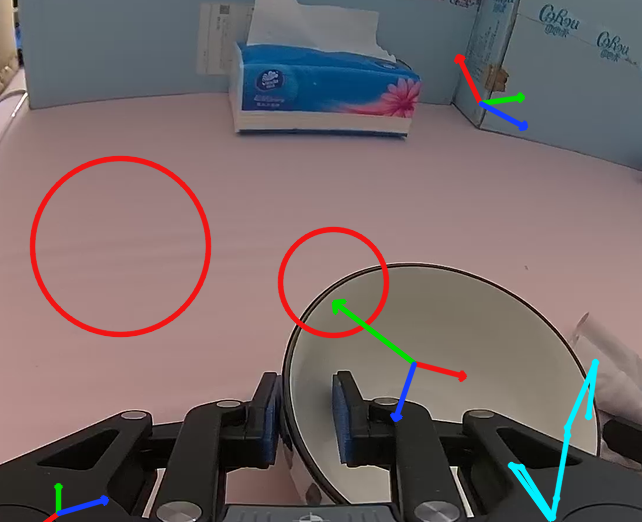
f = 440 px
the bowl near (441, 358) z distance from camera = 16.7 centimetres.
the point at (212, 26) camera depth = 36.0 centimetres.
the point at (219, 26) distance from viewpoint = 36.2 centimetres.
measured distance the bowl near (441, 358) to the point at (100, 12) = 39.2 centimetres.
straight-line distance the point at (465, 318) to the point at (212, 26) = 34.9 centimetres.
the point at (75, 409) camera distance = 14.9 centimetres.
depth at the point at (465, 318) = 16.4 centimetres.
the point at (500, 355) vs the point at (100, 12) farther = The point at (100, 12).
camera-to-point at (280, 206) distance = 27.5 centimetres.
